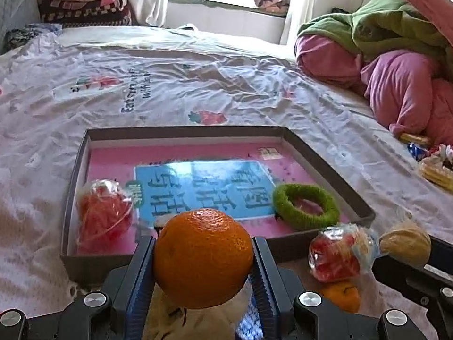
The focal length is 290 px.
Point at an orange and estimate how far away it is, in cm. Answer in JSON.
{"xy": [204, 250], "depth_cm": 9.8}
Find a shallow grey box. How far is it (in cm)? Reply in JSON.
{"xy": [88, 269], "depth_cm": 20.1}
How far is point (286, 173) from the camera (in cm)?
38.7
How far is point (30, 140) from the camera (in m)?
0.368
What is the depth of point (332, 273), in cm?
20.6
